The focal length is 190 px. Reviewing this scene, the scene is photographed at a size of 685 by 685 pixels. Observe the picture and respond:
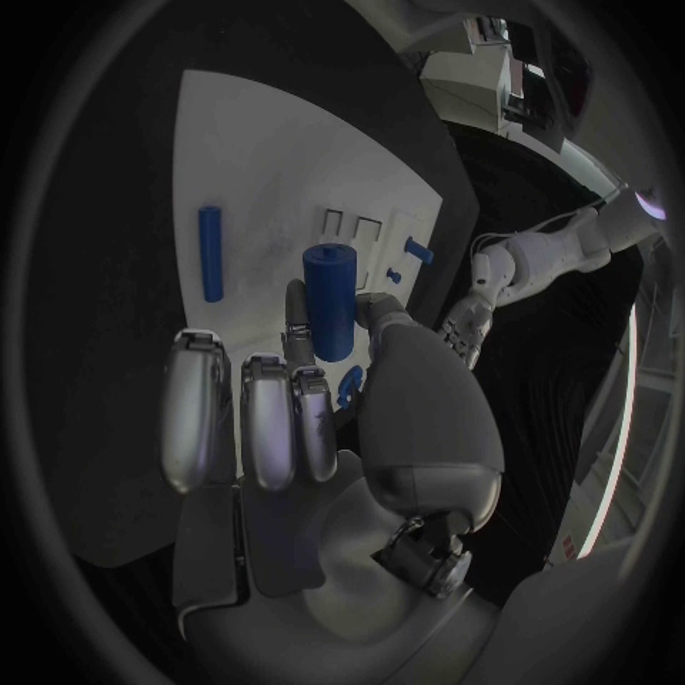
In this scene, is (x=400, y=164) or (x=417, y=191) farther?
(x=417, y=191)

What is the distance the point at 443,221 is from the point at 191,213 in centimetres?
43.8

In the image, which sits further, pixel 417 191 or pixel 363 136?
pixel 417 191

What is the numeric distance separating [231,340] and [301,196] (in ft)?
0.384

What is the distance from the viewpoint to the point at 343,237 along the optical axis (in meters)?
0.173

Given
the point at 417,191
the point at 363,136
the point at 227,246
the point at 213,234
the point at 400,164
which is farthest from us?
the point at 417,191

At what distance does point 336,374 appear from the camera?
12.70 inches

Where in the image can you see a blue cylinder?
(330, 298)

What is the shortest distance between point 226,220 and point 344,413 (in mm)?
434

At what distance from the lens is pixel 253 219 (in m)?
0.122

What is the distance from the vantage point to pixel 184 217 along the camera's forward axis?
0.087m

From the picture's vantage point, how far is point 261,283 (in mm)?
153

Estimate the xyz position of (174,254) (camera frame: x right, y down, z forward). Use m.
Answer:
(-0.109, -0.047, 0.095)

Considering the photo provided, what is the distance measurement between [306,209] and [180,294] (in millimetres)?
114

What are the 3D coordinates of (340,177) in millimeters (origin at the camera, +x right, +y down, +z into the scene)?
(2, -121, 152)

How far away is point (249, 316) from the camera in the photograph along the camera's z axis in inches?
6.26

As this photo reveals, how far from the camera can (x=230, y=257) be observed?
12.3cm

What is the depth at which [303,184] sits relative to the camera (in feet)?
0.440
